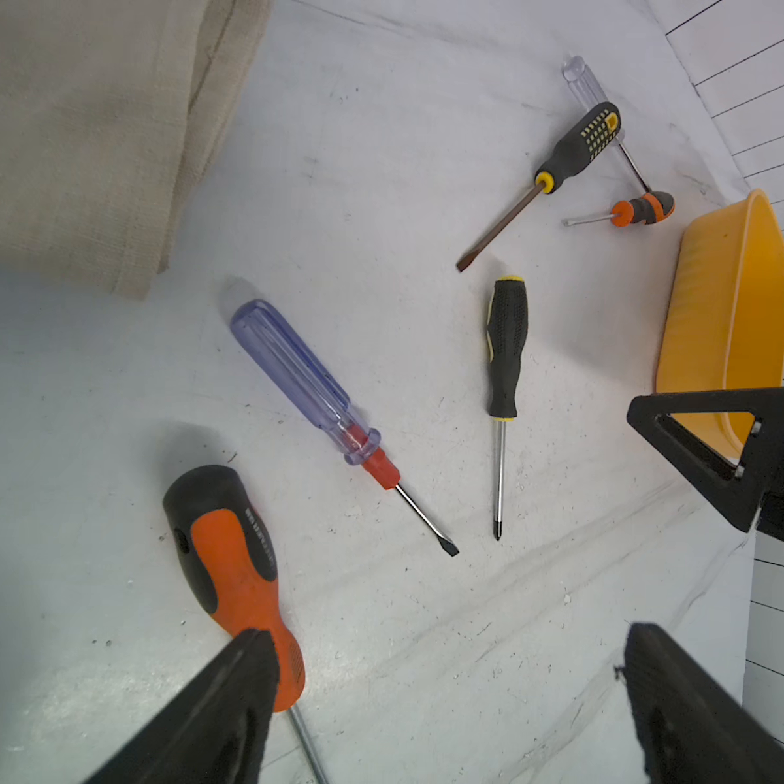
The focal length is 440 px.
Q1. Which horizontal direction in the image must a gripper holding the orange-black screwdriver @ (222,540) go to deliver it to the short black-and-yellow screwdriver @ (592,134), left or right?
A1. Right.

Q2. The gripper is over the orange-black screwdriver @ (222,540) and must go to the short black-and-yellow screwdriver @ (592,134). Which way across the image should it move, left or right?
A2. Right.

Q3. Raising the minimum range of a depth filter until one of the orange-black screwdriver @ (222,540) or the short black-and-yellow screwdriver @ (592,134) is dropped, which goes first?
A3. The orange-black screwdriver.

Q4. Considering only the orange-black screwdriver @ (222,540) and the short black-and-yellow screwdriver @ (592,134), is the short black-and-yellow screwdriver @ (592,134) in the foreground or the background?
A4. The background.

